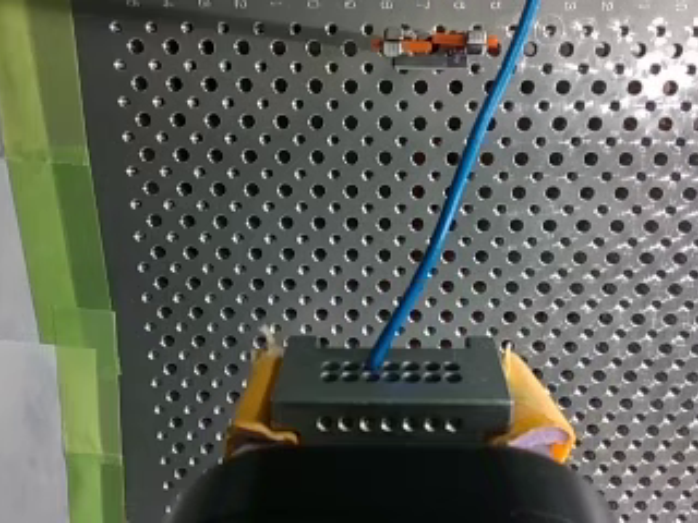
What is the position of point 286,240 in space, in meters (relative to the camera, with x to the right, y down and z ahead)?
(-0.038, -0.013, 0.407)

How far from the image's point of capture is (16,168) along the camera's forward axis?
40.6cm

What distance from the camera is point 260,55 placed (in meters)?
0.376

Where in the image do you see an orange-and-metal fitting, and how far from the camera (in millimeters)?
[430,44], 217 millimeters

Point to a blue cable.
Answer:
(454, 192)

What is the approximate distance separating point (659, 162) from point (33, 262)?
0.387m

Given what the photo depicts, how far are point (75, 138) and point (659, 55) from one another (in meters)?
0.337

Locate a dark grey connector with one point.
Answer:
[391, 382]

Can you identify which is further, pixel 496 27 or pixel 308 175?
pixel 308 175

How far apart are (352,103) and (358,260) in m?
0.094

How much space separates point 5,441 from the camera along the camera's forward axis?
1.536 feet

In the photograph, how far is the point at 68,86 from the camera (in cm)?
38.9

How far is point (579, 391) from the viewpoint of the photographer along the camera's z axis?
16.86 inches

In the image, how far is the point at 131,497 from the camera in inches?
18.54

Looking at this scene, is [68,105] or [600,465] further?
[600,465]

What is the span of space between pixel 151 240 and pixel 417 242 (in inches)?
6.46

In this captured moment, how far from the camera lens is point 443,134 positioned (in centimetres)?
38.1

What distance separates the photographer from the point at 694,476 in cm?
43.7

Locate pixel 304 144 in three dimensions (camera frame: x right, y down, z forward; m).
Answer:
(-0.026, -0.068, 0.389)

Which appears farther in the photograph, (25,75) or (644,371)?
(644,371)
